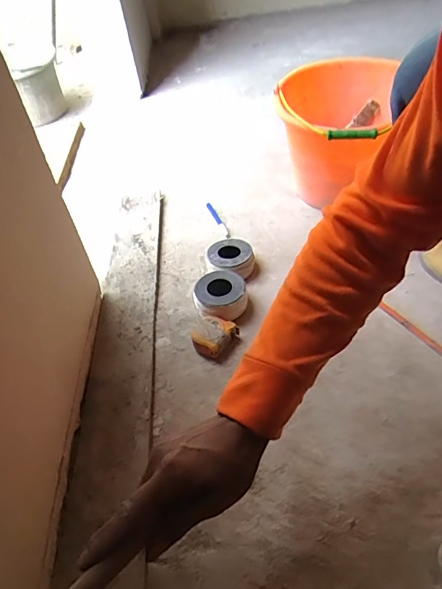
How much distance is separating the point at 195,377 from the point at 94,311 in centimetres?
22.0

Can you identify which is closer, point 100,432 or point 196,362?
point 100,432

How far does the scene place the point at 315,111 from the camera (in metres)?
0.930

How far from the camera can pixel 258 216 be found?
3.085 ft

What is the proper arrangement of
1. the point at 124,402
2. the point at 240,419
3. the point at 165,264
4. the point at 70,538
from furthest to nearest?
the point at 165,264, the point at 124,402, the point at 70,538, the point at 240,419

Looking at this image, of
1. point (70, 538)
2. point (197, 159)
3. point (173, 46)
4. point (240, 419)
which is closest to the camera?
point (240, 419)

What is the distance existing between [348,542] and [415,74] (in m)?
0.498

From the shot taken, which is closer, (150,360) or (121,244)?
(150,360)

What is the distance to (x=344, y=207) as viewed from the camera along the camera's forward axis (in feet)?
1.362

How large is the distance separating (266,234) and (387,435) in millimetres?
443

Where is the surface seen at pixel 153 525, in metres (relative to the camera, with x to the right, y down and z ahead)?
(-0.052, 0.181, 0.351)

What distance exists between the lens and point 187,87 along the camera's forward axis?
1523 mm

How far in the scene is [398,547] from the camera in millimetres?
496

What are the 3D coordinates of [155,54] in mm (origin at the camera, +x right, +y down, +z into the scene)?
(-261, -949, 1773)

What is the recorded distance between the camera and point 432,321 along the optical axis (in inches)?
28.23

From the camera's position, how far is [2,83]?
49.0 centimetres

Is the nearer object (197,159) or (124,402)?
(124,402)

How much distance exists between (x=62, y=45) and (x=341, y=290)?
1953 millimetres

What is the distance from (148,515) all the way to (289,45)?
1.680 m

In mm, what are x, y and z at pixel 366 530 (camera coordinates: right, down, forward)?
(166, 269, 510)

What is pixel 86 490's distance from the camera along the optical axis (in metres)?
0.567

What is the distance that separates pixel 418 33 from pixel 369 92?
989 mm

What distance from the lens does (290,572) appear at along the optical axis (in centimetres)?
49.3
